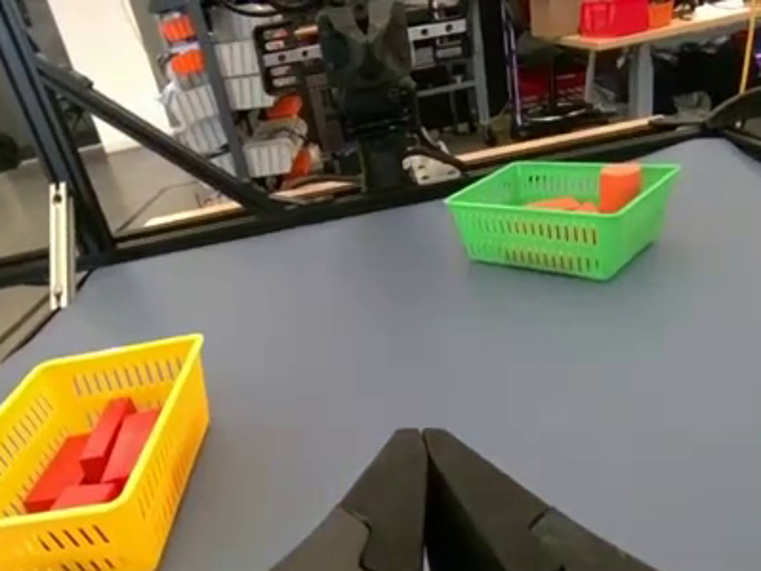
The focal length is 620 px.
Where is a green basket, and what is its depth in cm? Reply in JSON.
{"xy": [557, 233], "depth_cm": 44.5}
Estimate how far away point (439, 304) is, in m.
0.465
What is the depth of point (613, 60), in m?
2.853
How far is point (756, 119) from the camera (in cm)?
66.9
